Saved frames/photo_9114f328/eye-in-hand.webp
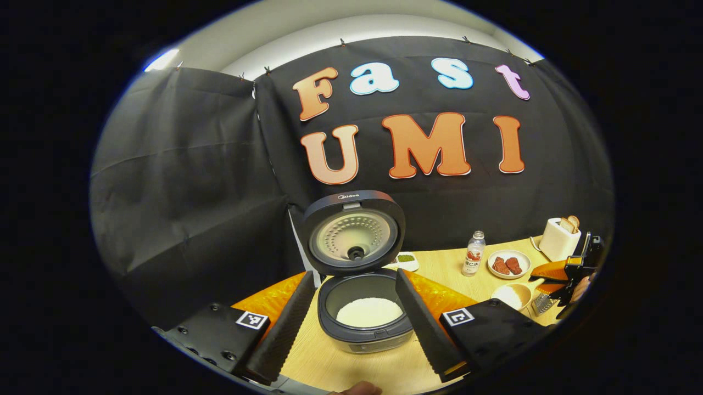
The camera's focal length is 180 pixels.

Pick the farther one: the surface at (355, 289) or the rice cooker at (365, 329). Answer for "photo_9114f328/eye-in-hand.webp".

the surface at (355, 289)

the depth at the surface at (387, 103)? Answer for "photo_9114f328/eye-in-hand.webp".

around 64.5cm

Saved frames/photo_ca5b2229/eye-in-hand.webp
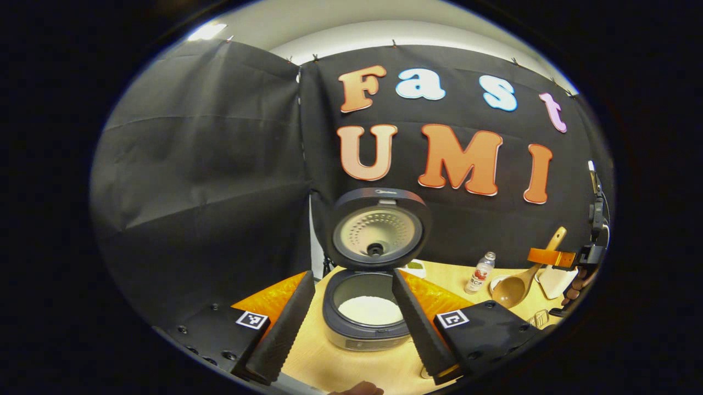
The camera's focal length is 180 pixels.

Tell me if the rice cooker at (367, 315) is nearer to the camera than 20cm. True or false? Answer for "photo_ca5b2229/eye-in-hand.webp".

false

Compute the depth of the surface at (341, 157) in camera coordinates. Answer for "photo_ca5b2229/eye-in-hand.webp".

around 92.5cm

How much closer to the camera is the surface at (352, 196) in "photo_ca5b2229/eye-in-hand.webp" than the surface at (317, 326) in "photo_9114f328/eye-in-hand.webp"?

6.6cm

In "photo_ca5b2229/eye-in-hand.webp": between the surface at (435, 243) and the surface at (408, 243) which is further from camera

the surface at (435, 243)

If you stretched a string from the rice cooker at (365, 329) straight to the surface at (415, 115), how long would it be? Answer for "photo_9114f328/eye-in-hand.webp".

around 80.7cm

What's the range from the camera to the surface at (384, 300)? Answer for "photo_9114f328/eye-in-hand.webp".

around 43.1cm

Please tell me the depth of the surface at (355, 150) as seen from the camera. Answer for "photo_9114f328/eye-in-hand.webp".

around 77.0cm

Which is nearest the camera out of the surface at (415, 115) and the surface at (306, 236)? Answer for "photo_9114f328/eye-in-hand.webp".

the surface at (306, 236)

